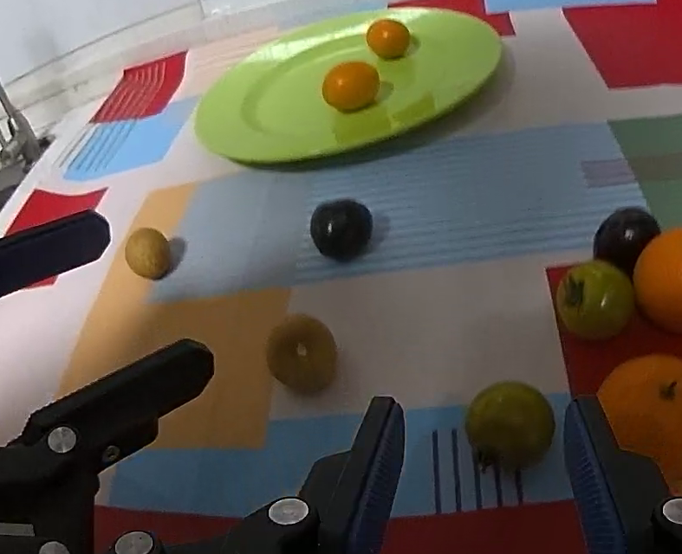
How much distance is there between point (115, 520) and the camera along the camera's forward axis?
18.6 cm

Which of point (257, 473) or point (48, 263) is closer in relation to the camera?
point (48, 263)

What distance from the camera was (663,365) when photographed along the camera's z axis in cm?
12.9

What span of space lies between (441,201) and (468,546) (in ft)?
0.54

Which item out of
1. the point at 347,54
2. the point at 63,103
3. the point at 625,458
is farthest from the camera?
the point at 63,103

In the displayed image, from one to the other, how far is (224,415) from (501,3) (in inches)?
15.49

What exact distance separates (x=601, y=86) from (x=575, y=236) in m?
0.14

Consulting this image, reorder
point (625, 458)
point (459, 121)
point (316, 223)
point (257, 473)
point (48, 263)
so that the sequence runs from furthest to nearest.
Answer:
point (459, 121)
point (316, 223)
point (257, 473)
point (48, 263)
point (625, 458)

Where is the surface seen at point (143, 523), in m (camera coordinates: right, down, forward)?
(-0.082, 0.092, 0.182)

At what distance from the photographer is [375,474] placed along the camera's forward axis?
9.0cm

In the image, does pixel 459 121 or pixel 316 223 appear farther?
pixel 459 121

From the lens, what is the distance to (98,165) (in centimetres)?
40.5

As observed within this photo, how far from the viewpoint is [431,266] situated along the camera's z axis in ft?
0.75

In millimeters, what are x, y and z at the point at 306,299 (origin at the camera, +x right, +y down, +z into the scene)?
(-15, 10, 235)

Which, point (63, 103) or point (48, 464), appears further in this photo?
point (63, 103)

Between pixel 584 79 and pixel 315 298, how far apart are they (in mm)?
226

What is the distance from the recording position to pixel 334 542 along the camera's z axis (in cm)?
7.4

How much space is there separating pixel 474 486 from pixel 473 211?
0.435 feet

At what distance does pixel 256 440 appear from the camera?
0.19 m

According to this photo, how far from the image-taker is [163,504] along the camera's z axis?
0.18 m

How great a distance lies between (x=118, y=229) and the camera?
1.065ft

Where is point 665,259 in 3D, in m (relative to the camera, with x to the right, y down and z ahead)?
(0.107, -0.006, 0.154)
